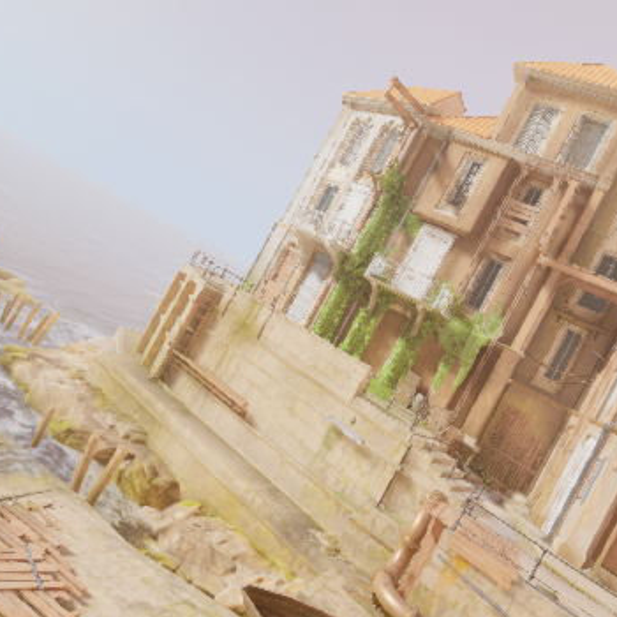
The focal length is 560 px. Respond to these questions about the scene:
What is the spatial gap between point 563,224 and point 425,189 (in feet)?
20.4

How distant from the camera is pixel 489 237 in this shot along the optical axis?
86.4 ft

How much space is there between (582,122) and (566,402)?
41.0ft

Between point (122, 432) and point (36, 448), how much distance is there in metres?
3.26

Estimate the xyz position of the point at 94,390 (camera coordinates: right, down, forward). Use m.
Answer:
(-9.61, 3.57, 24.86)

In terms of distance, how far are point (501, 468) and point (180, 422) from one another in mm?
14016

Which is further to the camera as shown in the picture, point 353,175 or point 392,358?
point 353,175

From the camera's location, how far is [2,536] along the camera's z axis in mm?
14592

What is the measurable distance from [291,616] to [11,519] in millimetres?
8056

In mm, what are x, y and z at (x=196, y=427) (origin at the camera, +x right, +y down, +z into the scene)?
(-4680, 4780, 23459)

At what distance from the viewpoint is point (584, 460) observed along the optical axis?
22.5 metres

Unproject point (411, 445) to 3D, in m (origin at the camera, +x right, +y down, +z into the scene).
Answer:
(3.45, 4.59, 20.46)

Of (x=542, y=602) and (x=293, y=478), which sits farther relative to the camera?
(x=293, y=478)

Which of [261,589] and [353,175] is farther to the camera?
[353,175]

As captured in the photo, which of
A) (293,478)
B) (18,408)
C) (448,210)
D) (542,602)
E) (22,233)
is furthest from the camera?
(22,233)

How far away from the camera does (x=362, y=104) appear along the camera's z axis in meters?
31.3

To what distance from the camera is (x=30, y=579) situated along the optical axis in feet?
43.6

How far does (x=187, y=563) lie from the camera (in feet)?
61.0

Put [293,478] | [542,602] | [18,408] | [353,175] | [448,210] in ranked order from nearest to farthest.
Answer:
[542,602] → [293,478] → [18,408] → [448,210] → [353,175]

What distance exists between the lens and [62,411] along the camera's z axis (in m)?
23.5

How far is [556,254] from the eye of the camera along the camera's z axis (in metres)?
25.5

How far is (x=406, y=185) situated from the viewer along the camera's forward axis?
28.4m

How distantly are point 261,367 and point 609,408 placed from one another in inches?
525
